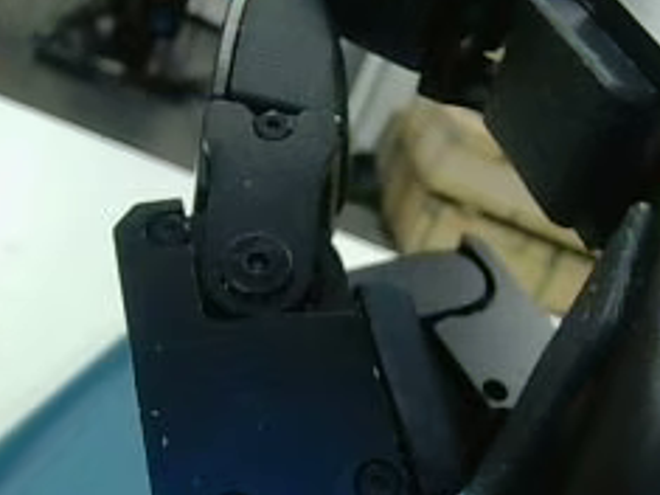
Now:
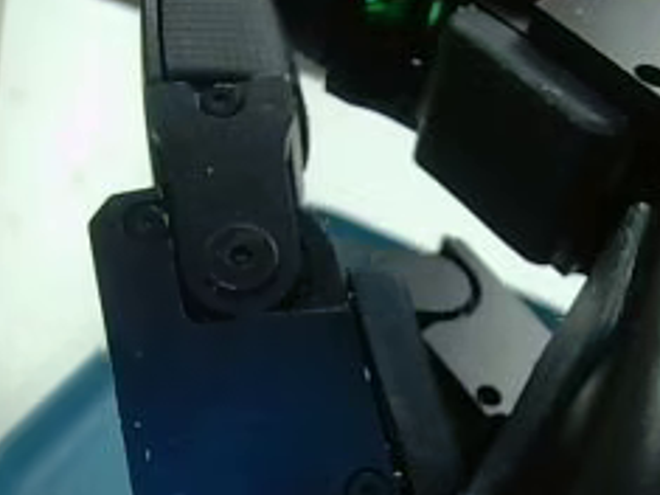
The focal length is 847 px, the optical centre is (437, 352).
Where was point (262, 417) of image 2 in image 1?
moved
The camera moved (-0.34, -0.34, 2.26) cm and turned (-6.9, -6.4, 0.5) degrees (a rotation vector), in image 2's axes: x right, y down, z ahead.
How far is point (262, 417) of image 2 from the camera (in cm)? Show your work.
In image 1: it moved, so can't triangulate
Depth ≈ 7.6 cm
